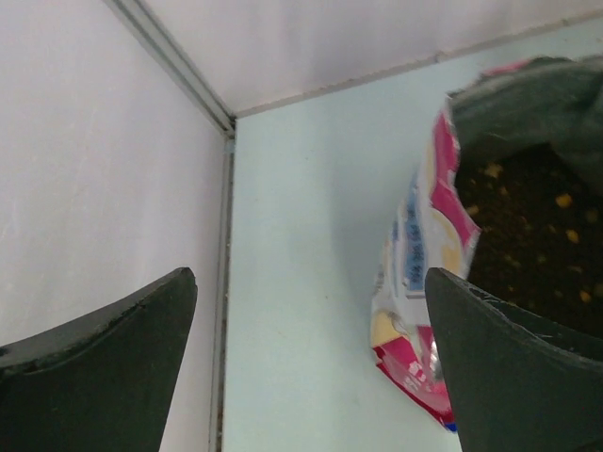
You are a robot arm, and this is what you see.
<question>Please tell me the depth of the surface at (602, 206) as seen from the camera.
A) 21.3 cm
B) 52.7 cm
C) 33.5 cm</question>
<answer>C</answer>
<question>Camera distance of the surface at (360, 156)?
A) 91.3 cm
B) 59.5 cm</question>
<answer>B</answer>
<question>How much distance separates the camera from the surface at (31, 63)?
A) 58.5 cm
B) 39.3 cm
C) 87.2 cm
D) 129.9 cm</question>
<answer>B</answer>
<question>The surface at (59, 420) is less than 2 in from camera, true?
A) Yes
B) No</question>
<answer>B</answer>
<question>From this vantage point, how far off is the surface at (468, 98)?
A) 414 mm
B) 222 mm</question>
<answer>B</answer>
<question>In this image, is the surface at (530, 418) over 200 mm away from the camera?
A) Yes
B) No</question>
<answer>B</answer>
